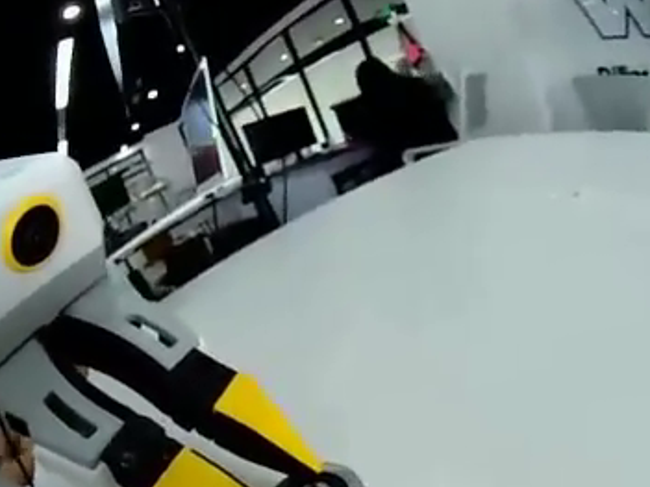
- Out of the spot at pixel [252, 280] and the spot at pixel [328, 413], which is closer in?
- The spot at pixel [328, 413].
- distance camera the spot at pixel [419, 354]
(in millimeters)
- 215 millimeters.
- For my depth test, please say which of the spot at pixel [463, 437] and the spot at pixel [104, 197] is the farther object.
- The spot at pixel [104, 197].
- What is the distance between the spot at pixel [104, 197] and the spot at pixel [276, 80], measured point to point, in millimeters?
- 2110 millimeters.
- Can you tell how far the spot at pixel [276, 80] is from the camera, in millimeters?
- 3991 millimeters.
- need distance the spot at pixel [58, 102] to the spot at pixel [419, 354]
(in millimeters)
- 3583 millimeters.
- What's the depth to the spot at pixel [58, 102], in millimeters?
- 2616 millimeters.
